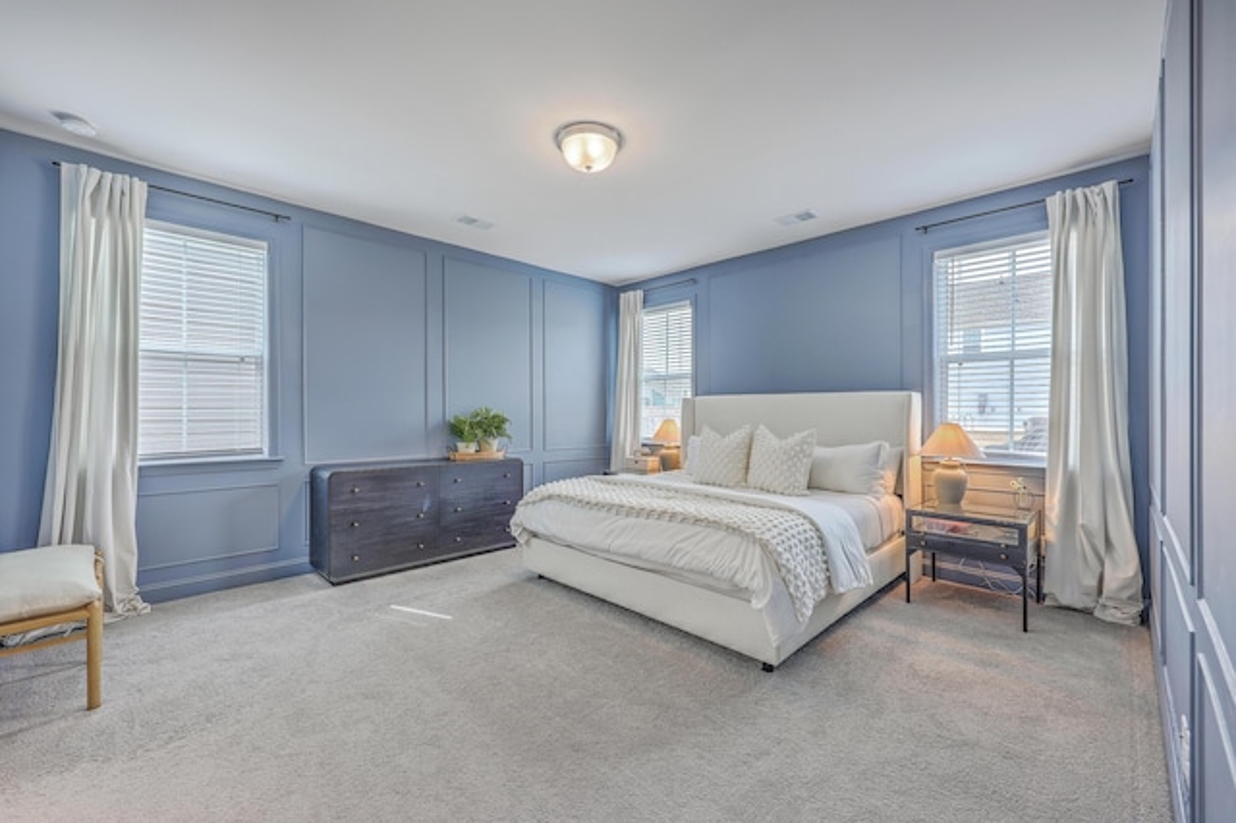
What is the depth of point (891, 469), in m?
3.812
